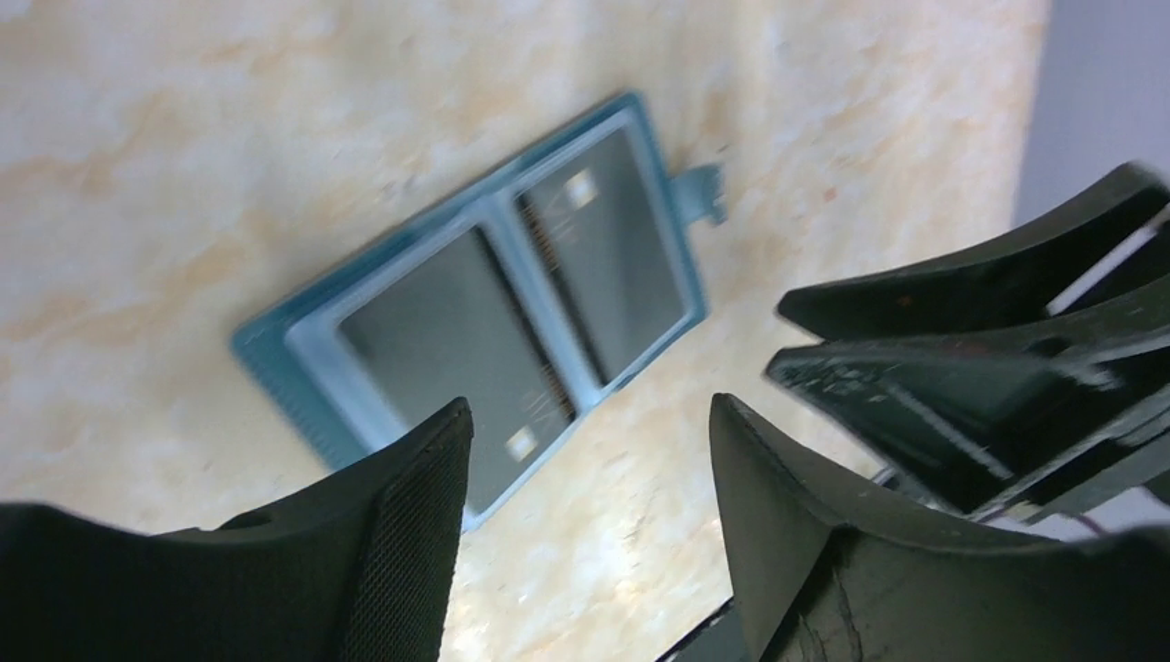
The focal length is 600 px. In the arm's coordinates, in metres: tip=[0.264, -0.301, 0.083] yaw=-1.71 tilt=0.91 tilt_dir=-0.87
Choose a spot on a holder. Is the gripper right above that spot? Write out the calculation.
Holder: pixel (483, 304)
Where the gripper would land: (486, 362)
Offset right in the image ≈ -0.001 m
Offset up in the image ≈ 0.018 m
Image right, in the arm's axes = (cos(yaw), sin(yaw)) = (cos(-1.71), sin(-1.71)) = (-0.139, -0.990)
Image up, in the arm's axes = (-sin(yaw), cos(yaw)) = (0.990, -0.139)
Move = offset right × image right + offset up × image up = -0.001 × (-0.139, -0.990) + 0.018 × (0.990, -0.139) = (0.018, -0.002) m
Target = tip + move = (0.264, -0.301) + (0.018, -0.002) = (0.282, -0.303) m
Length of the move = √(0.018² + (-0.002)²) = 0.018 m
Lined up (within 0.02 m)? 0.018 < 0.02, so yes
